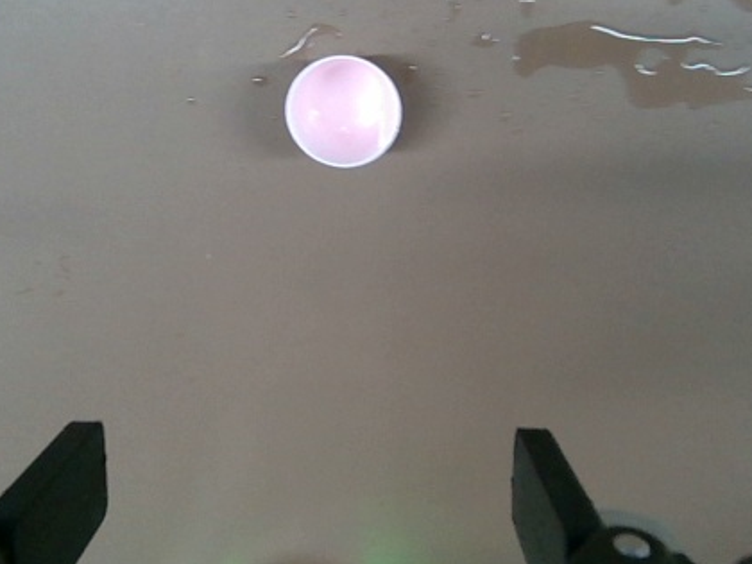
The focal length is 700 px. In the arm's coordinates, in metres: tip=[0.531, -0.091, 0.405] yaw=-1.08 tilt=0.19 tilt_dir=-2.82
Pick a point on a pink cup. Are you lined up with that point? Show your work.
Pink cup: at (344, 110)
Going straight down, the gripper lands at: (354, 164)
Offset right in the picture ≈ -0.007 m
Offset up in the picture ≈ 0.033 m
Picture right, in the arm's axes = (cos(yaw), sin(yaw)) = (cos(-1.08), sin(-1.08)) = (0.471, -0.882)
Picture up, in the arm's axes = (-sin(yaw), cos(yaw)) = (0.882, 0.471)
Move = offset right × picture right + offset up × picture up = -0.007 × (0.471, -0.882) + 0.033 × (0.882, 0.471) = (0.026, 0.022) m
New position = tip + move = (0.531, -0.091) + (0.026, 0.022) = (0.557, -0.069) m
Distance to move = √(0.026² + 0.022²) = 0.034 m
Lined up (within 0.02 m)? 0.034 ≥ 0.02, so no
